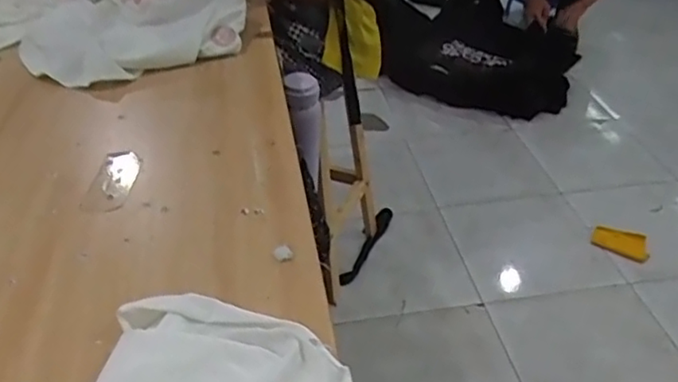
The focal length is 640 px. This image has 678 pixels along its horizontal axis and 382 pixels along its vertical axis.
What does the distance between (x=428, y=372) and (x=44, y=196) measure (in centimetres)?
96.6

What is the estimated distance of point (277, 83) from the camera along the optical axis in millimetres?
876

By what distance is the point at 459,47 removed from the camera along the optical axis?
2716 millimetres

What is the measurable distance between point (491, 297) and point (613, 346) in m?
0.301

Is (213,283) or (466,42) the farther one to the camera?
(466,42)

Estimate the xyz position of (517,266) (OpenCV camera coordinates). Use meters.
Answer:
(0.470, 0.198, 1.674)

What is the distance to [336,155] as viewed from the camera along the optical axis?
1.868 metres

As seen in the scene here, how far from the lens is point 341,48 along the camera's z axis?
1249 millimetres

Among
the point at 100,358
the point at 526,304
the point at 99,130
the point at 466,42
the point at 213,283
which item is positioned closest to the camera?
the point at 100,358

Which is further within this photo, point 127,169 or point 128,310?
point 127,169

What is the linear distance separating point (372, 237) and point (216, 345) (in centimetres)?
131.3

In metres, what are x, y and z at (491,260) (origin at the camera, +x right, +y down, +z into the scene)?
(0.411, 0.188, 1.714)

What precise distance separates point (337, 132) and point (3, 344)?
1.357 m

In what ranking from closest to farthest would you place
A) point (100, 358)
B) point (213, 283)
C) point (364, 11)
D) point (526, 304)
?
point (100, 358)
point (213, 283)
point (364, 11)
point (526, 304)

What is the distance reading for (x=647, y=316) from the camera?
1.568 metres

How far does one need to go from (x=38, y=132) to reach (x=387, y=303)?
1.008 metres

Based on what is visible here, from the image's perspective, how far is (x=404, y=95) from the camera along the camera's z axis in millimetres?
2499

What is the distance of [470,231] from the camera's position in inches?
70.67

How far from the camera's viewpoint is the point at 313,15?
1.212 m

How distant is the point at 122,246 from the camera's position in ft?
2.034

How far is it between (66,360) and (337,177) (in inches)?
46.10

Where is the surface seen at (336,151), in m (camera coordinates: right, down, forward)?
(-0.008, -0.115, 1.860)

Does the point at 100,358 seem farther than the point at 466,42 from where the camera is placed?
No
